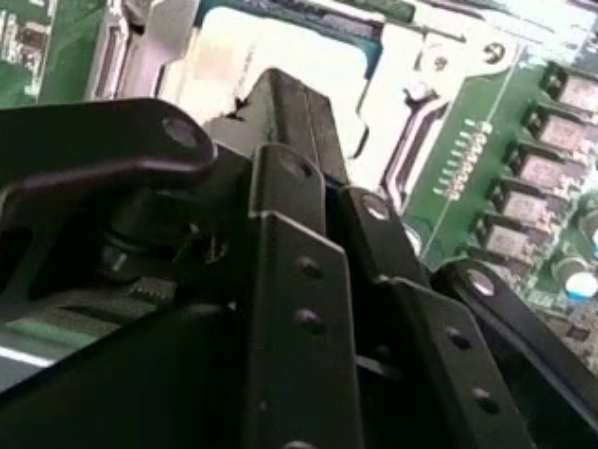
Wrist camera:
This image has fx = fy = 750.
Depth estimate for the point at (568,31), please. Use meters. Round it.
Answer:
0.17
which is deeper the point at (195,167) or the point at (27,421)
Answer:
point at (195,167)
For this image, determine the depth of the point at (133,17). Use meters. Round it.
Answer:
0.17
